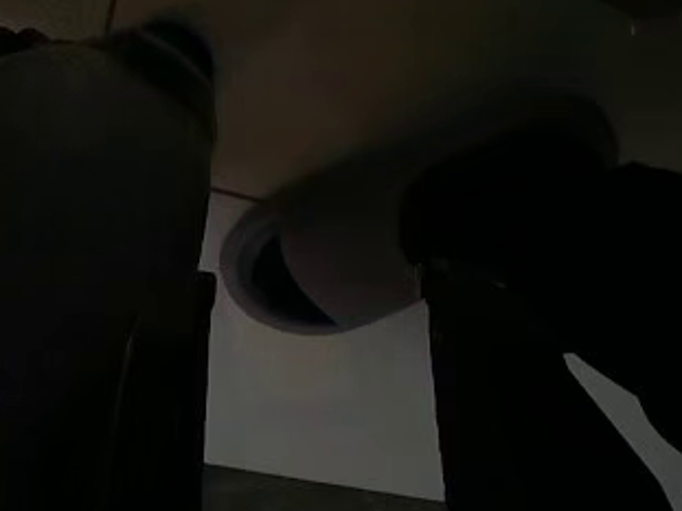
[INFO] the surface at [255, 242] camera depth: 61.0cm
[INFO] the surface at [299, 253] camera depth: 61.4cm
[INFO] the surface at [266, 457] camera depth: 68.4cm
[INFO] the surface at [294, 362] camera depth: 64.8cm
[INFO] the surface at [141, 332] camera depth: 9.5cm
[INFO] the surface at [533, 62] camera depth: 59.9cm
[INFO] the surface at [244, 148] z-depth: 58.7cm
[INFO] the surface at [244, 148] → the surface at [533, 62] length: 20.1cm
